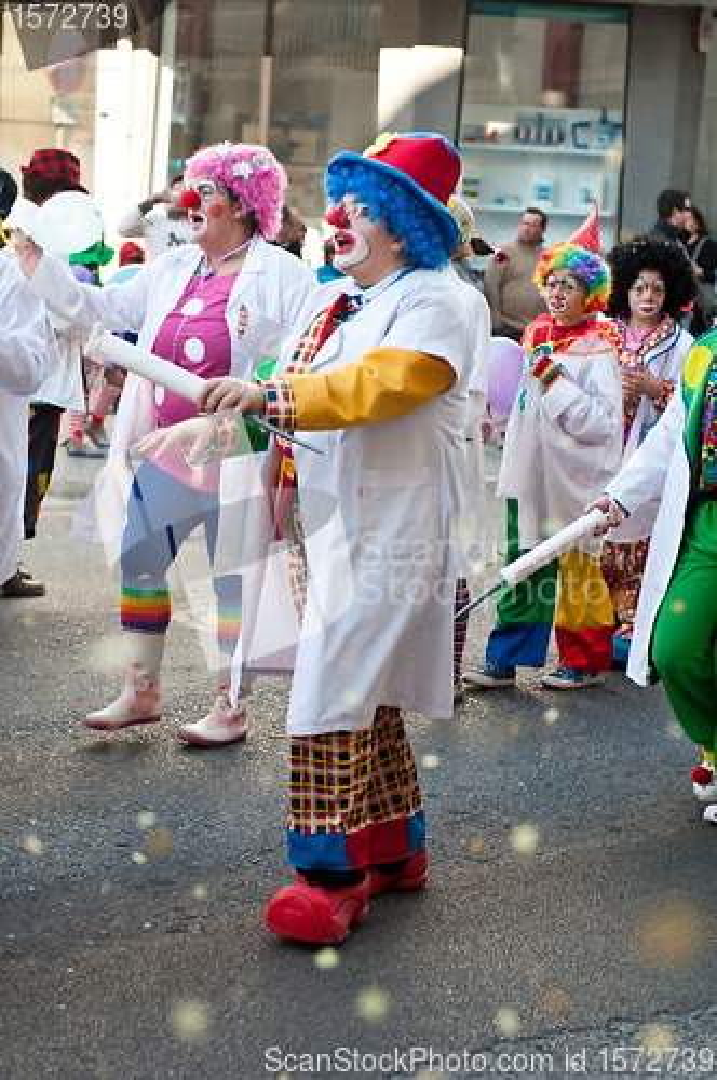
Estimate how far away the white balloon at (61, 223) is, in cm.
447.7
